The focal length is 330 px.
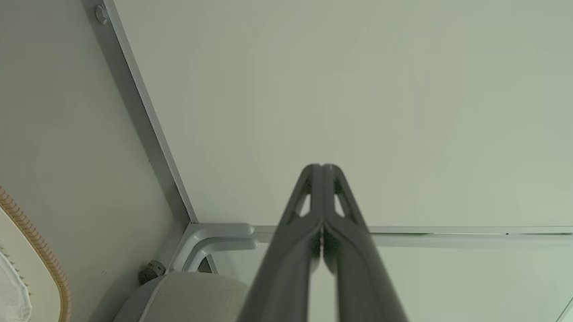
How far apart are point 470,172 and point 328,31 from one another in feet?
1.49

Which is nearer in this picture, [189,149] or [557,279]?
[189,149]

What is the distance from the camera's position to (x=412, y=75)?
2.010 feet

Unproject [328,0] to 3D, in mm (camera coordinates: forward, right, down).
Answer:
(558, 73, -278)

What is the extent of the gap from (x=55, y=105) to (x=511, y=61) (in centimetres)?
81.9

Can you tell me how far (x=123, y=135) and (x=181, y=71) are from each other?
219 mm

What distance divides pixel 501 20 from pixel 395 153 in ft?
1.06

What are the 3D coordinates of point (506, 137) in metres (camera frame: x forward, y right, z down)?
(0.655, 0.464, -0.051)

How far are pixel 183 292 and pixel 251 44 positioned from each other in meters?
0.52

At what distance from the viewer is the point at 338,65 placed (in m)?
0.62

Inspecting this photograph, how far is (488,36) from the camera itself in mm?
546

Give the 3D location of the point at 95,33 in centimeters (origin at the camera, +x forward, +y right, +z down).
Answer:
(68.5, -38.7, -26.1)

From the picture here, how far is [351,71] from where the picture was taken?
62.8 centimetres

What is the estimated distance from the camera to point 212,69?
2.198ft

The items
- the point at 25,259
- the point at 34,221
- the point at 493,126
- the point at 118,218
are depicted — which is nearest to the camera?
the point at 25,259

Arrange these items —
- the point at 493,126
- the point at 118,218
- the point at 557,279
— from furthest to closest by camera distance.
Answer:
1. the point at 557,279
2. the point at 118,218
3. the point at 493,126

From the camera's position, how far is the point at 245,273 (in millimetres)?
1085

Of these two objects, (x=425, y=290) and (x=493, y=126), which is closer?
(x=493, y=126)

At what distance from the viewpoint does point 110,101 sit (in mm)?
731

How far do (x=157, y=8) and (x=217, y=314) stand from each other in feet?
1.92

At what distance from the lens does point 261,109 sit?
0.71 meters

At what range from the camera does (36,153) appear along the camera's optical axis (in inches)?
22.07

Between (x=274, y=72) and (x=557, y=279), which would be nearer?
(x=274, y=72)
